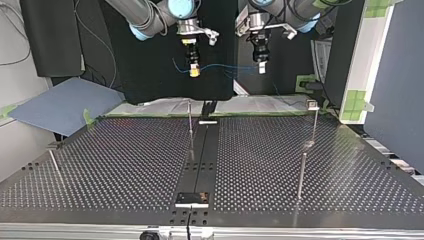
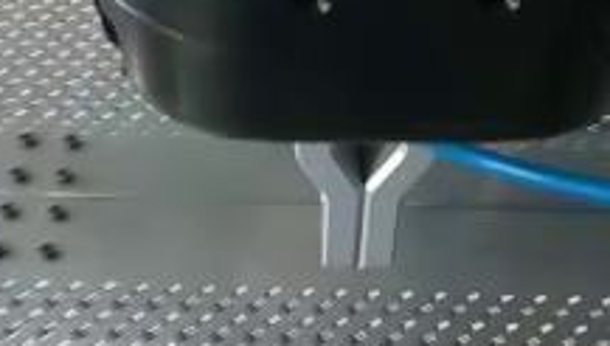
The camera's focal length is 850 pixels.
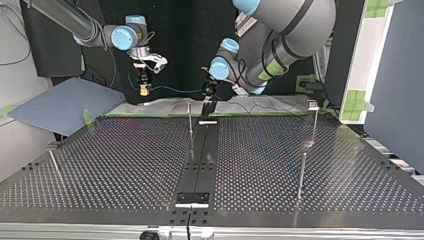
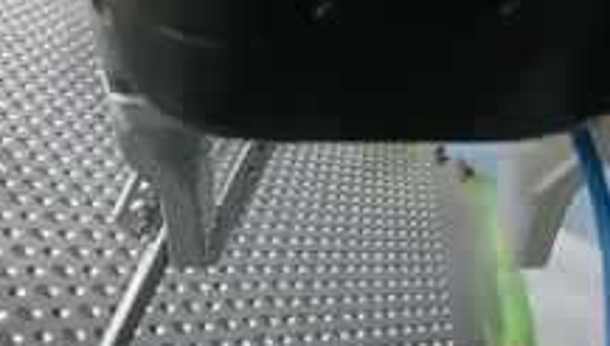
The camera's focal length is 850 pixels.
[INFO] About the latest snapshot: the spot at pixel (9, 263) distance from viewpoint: 376 mm.
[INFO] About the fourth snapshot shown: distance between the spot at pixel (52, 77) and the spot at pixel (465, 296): 317 mm.
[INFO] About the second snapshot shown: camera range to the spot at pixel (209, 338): 489 mm.
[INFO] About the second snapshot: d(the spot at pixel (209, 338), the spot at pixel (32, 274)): 118 mm.
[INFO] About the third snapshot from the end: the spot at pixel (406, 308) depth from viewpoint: 506 mm.
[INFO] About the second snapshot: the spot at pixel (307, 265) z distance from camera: 523 mm.
